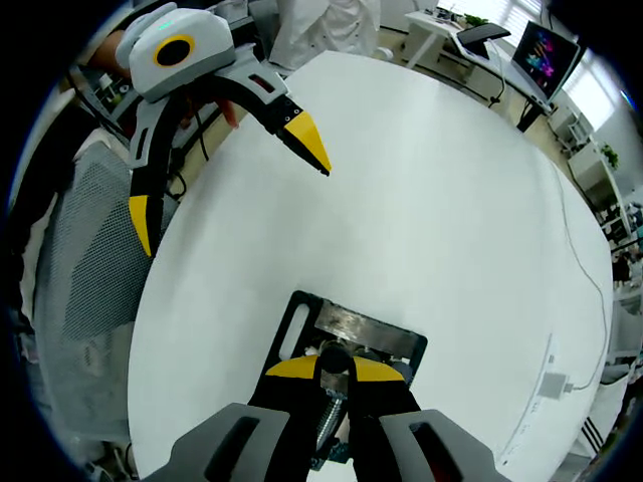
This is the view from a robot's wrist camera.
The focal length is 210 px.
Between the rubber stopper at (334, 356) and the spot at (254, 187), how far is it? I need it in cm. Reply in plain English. As the crow flies, the spot at (254, 187) to the rubber stopper at (334, 356) is 19.2cm.
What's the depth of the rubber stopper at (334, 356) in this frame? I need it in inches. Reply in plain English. From where the picture was taken, the rubber stopper at (334, 356) is about 4.5in away.
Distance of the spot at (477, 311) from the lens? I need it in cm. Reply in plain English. In this image, the depth of the spot at (477, 311) is roughly 19.0cm.
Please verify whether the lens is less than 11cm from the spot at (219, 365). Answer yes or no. No
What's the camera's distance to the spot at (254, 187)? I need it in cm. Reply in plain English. The spot at (254, 187) has a depth from the camera of 22.0cm.
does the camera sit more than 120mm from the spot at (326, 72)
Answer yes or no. Yes
